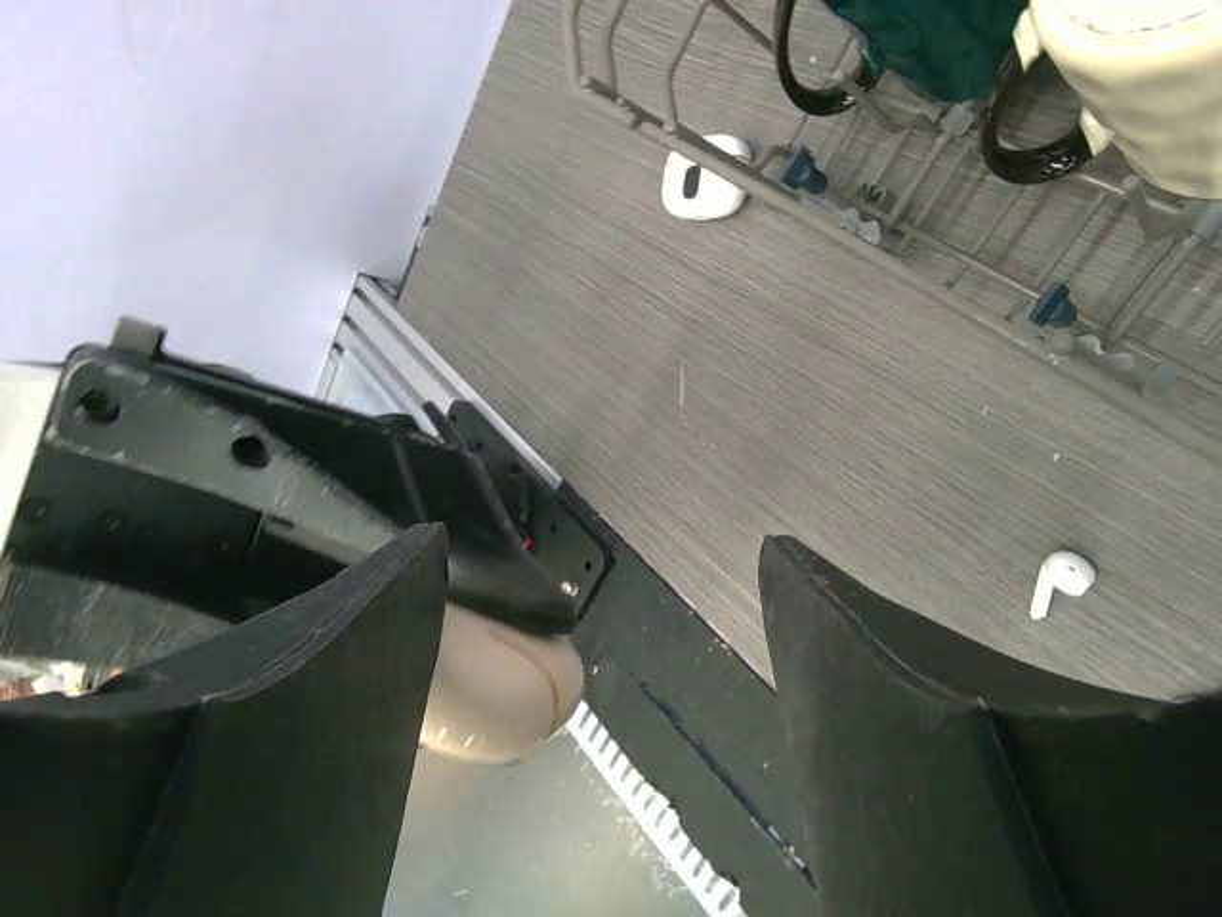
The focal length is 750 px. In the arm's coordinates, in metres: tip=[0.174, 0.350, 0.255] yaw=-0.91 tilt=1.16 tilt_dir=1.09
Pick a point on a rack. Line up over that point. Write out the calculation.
Rack: at (1093, 262)
Spot straight below the gripper: (984, 547)
Error right in the image ≈ 0.048 m
Error up in the image ≈ 0.114 m
Image right, in the arm's axes = (cos(yaw), sin(yaw)) = (cos(-0.91), sin(-0.91)) = (0.614, -0.790)
Image up, in the arm's axes = (-sin(yaw), cos(yaw)) = (0.790, 0.614)
Move = error right · image right + error up · image up = 0.048 · (0.614, -0.790) + 0.114 · (0.790, 0.614) = (0.120, 0.032) m
Target = tip + move = (0.174, 0.350) + (0.120, 0.032) = (0.294, 0.382) m
Distance to move = √(0.120² + 0.032²) = 0.124 m
Lined up before the move (within 0.02 m)? 0.124 ≥ 0.02, so no
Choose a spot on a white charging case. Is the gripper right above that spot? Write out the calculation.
White charging case: at (694, 191)
Spot straight below the gripper: (984, 547)
Error right in the image ≈ -0.131 m
Error up in the image ≈ 0.193 m
Image right, in the arm's axes = (cos(yaw), sin(yaw)) = (cos(-0.91), sin(-0.91)) = (0.614, -0.790)
Image up, in the arm's axes = (-sin(yaw), cos(yaw)) = (0.790, 0.614)
Move = error right · image right + error up · image up = -0.131 · (0.614, -0.790) + 0.193 · (0.790, 0.614) = (0.072, 0.222) m
Target = tip + move = (0.174, 0.350) + (0.072, 0.222) = (0.246, 0.572) m
Distance to move = √(0.072² + 0.222²) = 0.233 m
Lined up (within 0.02 m)? 0.233 ≥ 0.02, so no
